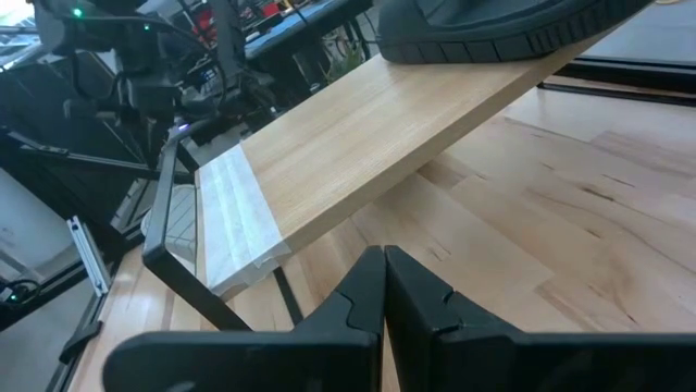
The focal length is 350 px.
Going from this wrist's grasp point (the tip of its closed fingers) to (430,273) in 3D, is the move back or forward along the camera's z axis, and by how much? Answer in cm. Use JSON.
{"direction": "back", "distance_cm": 2.6}

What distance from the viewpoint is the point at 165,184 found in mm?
222

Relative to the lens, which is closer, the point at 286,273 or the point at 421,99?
the point at 421,99

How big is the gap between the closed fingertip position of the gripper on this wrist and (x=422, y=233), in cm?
24.7

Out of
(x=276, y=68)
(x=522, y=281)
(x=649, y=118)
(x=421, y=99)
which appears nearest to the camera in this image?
(x=421, y=99)

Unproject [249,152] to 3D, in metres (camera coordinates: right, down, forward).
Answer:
(-0.086, -0.039, 0.306)

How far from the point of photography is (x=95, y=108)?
45.5cm

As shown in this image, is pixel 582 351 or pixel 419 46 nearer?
pixel 582 351

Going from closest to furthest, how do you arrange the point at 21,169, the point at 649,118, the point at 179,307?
the point at 649,118
the point at 179,307
the point at 21,169

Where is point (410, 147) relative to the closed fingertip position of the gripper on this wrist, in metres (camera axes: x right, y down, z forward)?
(0.022, -0.045, 0.078)

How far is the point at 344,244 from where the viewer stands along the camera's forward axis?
389 mm

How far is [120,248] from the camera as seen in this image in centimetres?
66.4

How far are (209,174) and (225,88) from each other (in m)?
0.34

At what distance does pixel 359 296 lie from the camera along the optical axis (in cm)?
7.1

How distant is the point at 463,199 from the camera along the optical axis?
1.175 ft

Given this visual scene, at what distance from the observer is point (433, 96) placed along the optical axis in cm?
22.3

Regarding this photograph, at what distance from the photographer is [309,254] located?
0.40m

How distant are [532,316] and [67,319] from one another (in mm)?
667

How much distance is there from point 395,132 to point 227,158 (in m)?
0.18

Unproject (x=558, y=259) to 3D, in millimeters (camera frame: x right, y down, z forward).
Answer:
(156, 46, 261)

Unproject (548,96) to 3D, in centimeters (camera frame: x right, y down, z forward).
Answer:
(24.5, -12.4, 43.0)

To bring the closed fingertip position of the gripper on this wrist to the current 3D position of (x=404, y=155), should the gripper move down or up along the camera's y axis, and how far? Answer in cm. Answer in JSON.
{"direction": "up", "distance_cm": 4.1}

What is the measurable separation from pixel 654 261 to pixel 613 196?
0.07m

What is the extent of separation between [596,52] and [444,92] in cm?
31.0

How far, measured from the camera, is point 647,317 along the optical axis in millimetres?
208

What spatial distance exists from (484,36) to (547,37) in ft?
0.11

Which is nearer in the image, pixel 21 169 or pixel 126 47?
pixel 126 47
